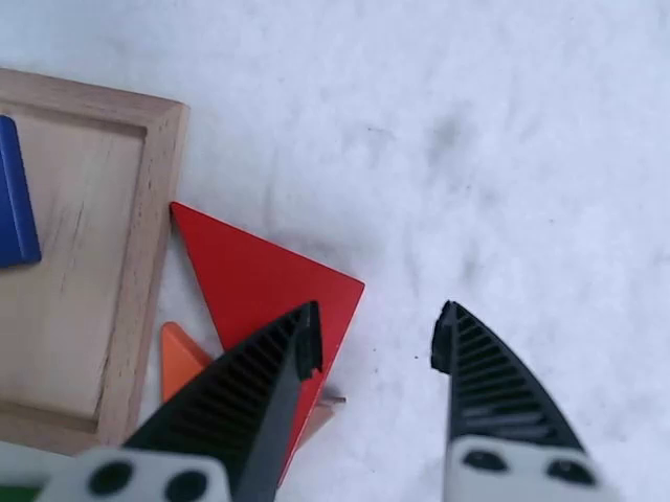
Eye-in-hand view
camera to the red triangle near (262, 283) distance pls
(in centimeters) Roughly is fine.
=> 15 cm
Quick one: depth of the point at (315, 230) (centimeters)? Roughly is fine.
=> 16 cm
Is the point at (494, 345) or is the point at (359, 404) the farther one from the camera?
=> the point at (359, 404)
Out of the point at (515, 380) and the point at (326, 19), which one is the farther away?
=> the point at (326, 19)
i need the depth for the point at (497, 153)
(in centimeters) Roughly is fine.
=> 16 cm
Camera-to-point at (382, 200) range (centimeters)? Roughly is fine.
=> 16 cm
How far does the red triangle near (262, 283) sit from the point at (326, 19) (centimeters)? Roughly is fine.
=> 9 cm
